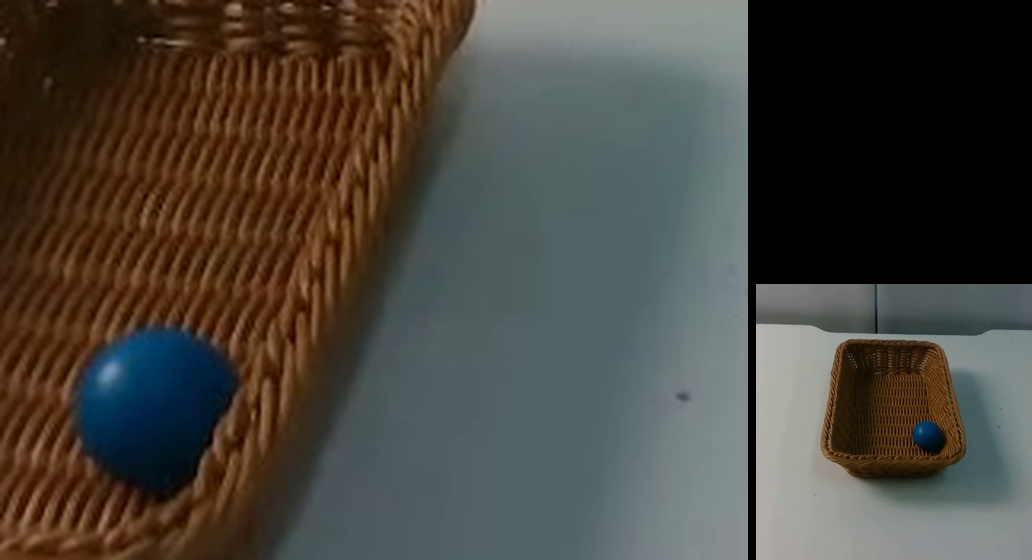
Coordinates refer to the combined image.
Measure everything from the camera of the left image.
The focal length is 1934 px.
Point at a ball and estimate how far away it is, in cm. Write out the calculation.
Location: (154, 405)
Opposite edges: (111, 479), (186, 328)
Span in the image = sqrt((186 - 111)**2 + (479 - 328)**2) = 169 px
Physical span ~ 4.3 cm
Depth = focal length * physical span / span in the image = 1934 * 4.3 / 169 = 49.2 cm
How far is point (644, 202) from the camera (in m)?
0.604
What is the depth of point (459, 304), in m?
0.569
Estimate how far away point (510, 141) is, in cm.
63.1
